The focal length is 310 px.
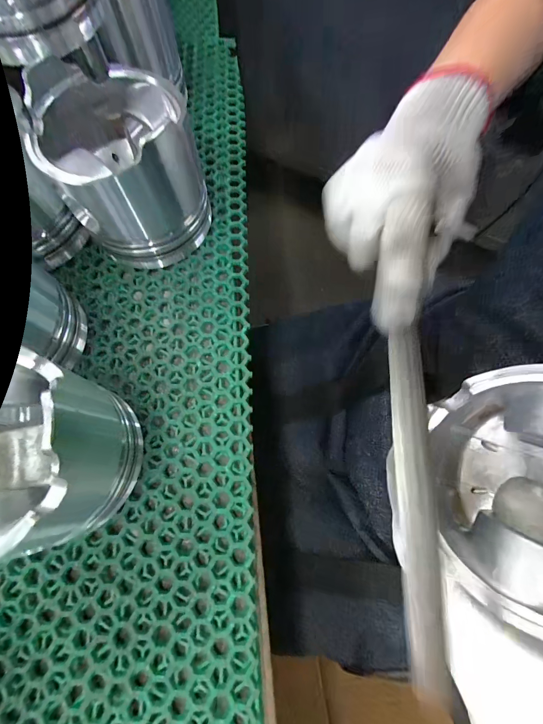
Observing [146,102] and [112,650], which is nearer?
[112,650]

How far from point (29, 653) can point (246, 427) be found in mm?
162

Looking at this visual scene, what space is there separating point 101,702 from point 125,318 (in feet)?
0.711

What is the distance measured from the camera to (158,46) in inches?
9.82

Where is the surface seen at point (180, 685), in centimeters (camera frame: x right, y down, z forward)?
(-4.7, 16.5, 15.7)

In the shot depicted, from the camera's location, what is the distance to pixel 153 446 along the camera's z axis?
19.7 centimetres

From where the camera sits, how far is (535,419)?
123 millimetres

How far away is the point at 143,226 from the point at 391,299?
16.9 centimetres

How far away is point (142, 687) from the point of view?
0.157 metres

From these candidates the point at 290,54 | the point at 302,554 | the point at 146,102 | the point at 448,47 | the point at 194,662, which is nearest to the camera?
the point at 194,662

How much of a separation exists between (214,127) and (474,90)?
0.660ft

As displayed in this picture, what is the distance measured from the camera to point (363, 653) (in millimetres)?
290

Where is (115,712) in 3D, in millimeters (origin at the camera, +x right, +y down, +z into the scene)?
(-79, 176, 154)

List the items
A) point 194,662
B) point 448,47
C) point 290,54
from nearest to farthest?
point 194,662
point 448,47
point 290,54

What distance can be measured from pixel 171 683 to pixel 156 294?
0.750 ft

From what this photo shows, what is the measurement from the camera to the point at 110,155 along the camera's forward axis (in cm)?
22.8

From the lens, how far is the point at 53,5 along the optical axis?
17.4 centimetres

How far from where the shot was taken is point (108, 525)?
18.2cm

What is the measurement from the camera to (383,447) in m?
0.272

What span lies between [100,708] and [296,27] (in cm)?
125.3

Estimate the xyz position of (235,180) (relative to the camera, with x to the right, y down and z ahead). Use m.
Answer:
(-0.030, -0.151, 0.262)

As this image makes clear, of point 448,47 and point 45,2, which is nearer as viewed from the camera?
point 45,2

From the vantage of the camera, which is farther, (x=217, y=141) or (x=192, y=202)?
(x=217, y=141)
